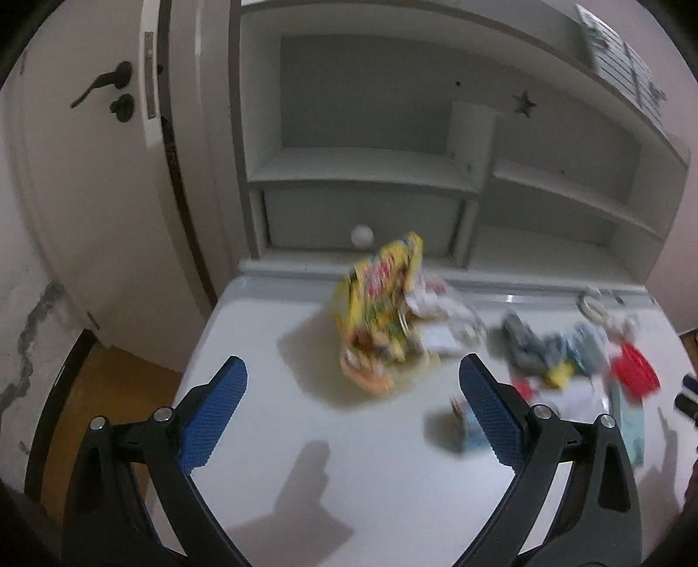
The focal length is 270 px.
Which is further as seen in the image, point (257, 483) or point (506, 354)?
point (506, 354)

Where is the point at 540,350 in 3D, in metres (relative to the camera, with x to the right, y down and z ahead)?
(0.183, 0.059, 0.200)

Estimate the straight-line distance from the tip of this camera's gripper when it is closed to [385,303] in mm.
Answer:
84

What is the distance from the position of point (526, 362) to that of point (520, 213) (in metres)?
0.281

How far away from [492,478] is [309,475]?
130 mm

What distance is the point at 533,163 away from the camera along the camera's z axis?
30.2 cm

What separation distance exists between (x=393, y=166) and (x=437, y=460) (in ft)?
0.919

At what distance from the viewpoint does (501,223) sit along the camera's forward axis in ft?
1.236

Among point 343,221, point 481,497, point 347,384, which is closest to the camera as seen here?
point 481,497

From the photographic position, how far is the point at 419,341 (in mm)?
191

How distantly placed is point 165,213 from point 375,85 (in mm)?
394

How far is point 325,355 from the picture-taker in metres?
0.219

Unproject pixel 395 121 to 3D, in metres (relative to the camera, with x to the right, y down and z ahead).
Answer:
(0.061, -0.216, 0.294)

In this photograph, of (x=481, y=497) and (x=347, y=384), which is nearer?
(x=481, y=497)

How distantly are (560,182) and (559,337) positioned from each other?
8.96 inches

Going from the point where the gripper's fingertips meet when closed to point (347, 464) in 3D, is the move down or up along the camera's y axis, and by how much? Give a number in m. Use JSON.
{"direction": "down", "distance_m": 0.084}

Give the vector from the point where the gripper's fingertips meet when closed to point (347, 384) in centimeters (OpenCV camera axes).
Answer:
(-0.1, 4.0, 6.8)

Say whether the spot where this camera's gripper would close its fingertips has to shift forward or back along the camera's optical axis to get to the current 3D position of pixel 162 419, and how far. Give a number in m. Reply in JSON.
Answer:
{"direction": "back", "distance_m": 0.074}

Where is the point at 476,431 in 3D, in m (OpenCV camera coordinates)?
(0.088, 0.098, 0.148)

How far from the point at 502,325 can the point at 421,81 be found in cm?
30.8

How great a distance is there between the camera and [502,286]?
0.282 meters

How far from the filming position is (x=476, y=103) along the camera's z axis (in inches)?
10.35

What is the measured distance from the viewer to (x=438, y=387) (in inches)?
7.64

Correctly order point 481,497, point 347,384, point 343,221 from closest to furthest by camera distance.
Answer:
point 481,497
point 347,384
point 343,221

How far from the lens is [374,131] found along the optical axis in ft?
1.000

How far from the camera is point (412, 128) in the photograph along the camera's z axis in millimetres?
298

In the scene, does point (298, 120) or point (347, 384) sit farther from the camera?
point (298, 120)
